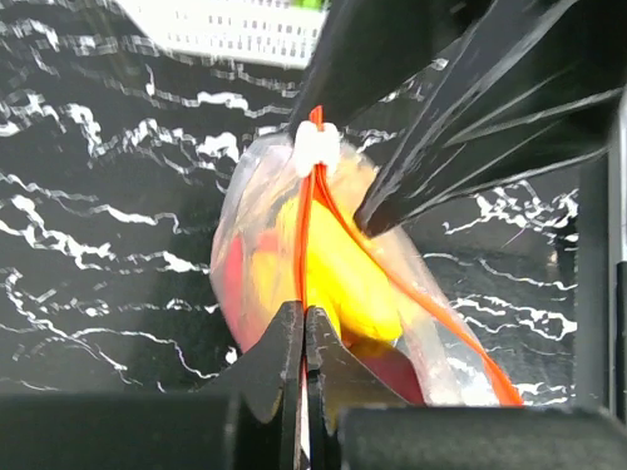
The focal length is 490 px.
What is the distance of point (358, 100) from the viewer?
18.6 cm

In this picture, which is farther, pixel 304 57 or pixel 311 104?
pixel 304 57

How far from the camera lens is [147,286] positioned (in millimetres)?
432

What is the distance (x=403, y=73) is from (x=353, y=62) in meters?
0.026

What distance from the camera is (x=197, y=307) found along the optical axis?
0.425 m

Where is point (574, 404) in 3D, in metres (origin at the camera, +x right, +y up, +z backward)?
(0.218, -0.141, -0.398)

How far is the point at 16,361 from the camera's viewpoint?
0.407m

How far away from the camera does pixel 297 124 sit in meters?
0.180

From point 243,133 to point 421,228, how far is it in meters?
0.197

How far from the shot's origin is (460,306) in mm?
427

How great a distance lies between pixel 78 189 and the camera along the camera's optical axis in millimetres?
466

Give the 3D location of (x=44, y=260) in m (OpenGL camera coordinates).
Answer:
(-0.244, -0.023, -0.440)

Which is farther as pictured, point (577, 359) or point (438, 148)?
point (577, 359)

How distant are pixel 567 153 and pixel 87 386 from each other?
0.395m

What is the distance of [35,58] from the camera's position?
1.713 ft

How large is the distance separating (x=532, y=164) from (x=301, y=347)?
97 millimetres

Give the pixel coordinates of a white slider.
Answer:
[311, 147]

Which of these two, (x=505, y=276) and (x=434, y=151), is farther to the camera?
(x=505, y=276)
